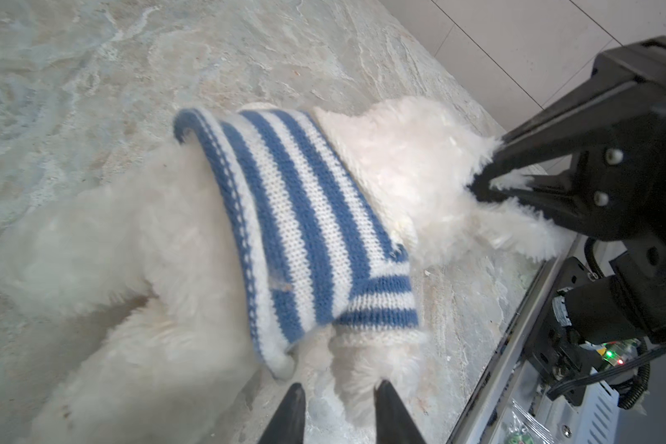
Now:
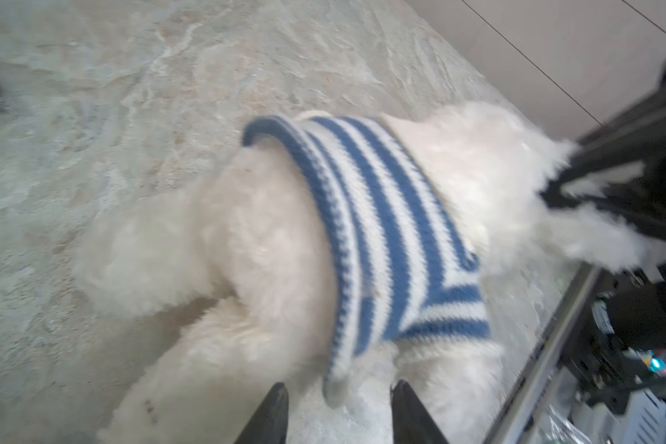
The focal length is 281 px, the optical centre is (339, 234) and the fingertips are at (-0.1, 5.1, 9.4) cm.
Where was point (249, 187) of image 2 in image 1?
[164, 183]
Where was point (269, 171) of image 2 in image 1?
[186, 167]
